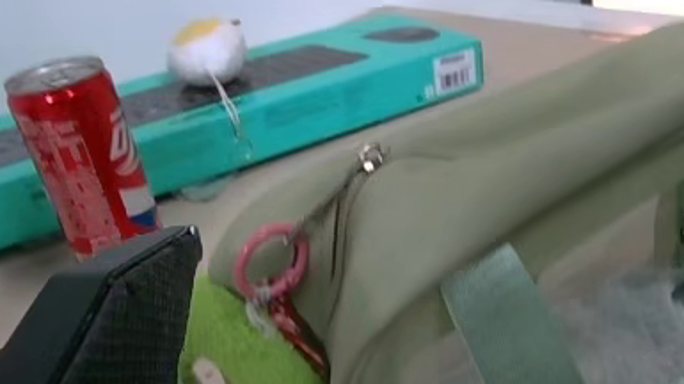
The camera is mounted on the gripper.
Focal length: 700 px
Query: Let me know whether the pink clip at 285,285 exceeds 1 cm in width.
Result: yes
